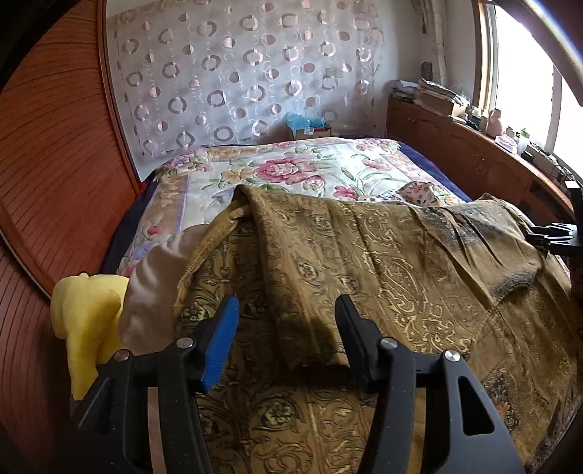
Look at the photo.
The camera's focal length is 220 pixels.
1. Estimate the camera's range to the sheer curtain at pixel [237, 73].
I'd estimate 131cm.
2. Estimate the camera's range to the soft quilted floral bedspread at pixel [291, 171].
I'd estimate 91cm.
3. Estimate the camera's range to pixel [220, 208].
I'd estimate 73cm.
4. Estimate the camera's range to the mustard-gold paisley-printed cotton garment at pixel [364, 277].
I'd estimate 16cm.
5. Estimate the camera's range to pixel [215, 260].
I'd estimate 16cm.
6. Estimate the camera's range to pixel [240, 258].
I'd estimate 16cm.
